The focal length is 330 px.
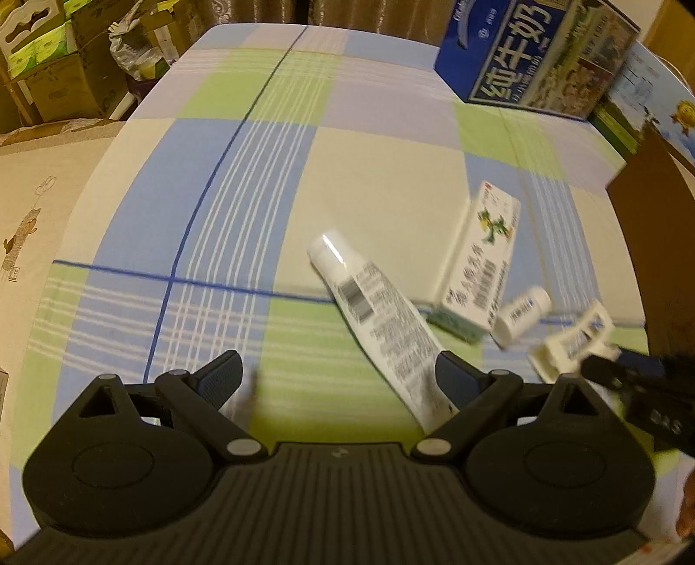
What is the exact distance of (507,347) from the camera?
0.208 m

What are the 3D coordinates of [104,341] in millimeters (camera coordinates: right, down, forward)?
(-159, 43, 175)

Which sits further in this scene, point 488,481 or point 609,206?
point 609,206

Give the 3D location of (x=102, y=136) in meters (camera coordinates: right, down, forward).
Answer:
(-0.631, -0.373, 0.632)

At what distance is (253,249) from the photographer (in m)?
0.219

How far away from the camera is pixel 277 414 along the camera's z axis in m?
0.174

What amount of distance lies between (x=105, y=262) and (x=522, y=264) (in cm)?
33.1

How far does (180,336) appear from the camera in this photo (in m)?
0.186

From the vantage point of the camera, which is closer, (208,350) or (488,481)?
(488,481)

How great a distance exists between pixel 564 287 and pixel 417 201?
0.503 feet

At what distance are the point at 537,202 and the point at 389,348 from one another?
0.225 m

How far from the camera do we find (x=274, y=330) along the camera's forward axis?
0.196 m

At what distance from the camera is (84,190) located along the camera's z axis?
0.733ft

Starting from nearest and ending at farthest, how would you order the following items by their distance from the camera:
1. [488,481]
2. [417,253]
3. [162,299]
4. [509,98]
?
[488,481] → [162,299] → [417,253] → [509,98]

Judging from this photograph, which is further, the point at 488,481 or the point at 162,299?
the point at 162,299

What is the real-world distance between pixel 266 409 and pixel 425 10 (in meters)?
1.485

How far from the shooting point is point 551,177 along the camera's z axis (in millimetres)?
301

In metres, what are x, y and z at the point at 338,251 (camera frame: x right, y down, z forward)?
(-0.001, -0.015, 0.194)

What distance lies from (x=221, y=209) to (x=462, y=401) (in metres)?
0.206

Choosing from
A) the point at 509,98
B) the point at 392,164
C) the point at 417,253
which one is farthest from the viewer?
the point at 509,98

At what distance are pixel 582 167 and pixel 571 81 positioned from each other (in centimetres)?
13.3

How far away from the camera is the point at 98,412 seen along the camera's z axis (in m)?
0.068

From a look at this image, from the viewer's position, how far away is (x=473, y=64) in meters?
0.299
